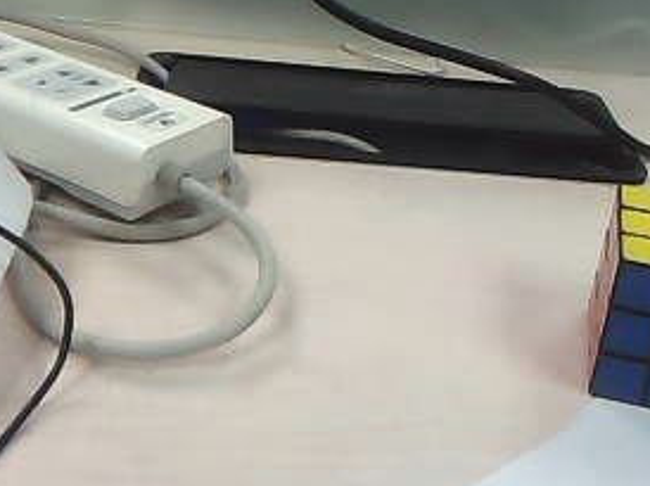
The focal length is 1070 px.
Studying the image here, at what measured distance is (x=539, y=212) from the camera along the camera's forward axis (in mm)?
497

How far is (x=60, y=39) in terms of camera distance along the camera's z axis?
61.3 centimetres

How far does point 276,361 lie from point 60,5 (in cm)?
33.3

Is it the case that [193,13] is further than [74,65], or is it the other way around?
[193,13]

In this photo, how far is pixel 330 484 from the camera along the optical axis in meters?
0.339

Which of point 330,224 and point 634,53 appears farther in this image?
point 634,53

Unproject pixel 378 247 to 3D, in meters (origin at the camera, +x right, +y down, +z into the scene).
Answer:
(0.023, 0.002, 0.457)

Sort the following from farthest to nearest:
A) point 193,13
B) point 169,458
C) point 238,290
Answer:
point 193,13 > point 238,290 > point 169,458

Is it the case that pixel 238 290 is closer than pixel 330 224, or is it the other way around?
pixel 238 290

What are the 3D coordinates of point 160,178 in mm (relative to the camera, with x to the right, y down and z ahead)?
(-66, -26, 429)

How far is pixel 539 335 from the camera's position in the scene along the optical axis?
0.414m

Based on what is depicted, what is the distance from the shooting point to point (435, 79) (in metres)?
0.606

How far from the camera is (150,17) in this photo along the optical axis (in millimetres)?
634

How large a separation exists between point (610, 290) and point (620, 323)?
0.012 metres

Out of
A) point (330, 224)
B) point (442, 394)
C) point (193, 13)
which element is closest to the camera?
point (442, 394)

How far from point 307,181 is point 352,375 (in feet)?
0.455

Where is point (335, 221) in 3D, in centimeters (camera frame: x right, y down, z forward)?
(0.5, -0.9, 47.2)

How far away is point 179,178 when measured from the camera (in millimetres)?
430

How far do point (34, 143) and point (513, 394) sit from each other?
0.716ft

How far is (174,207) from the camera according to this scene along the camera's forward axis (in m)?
0.459

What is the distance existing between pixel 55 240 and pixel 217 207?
6.9cm

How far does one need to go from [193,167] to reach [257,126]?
0.094m

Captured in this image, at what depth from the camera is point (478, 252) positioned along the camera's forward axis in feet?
1.512
